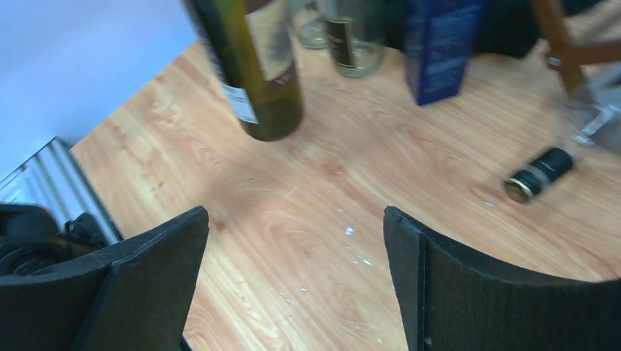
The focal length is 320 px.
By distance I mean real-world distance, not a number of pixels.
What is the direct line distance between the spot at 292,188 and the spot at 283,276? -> 0.114 m
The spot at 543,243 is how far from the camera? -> 0.321 m
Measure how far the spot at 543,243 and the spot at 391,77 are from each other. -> 0.281 m
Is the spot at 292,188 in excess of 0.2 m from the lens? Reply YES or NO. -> YES
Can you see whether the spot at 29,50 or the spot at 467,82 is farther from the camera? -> The spot at 29,50
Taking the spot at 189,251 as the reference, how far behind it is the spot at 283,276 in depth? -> 0.248 m
